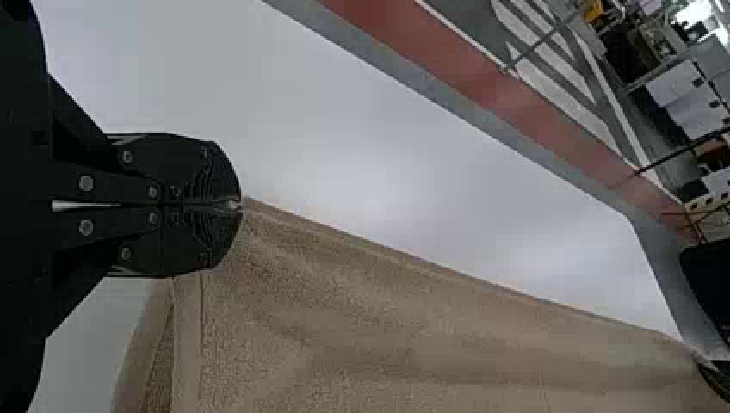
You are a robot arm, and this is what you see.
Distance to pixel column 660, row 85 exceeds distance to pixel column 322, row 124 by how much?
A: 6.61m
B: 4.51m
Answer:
A
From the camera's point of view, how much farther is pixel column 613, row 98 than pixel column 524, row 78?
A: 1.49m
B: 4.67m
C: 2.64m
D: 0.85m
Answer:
C
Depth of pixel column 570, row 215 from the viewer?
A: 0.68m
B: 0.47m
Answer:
A
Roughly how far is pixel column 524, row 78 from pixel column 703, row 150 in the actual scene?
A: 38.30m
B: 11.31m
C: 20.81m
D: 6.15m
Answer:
D
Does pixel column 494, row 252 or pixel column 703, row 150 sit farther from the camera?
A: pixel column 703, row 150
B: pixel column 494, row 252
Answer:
A
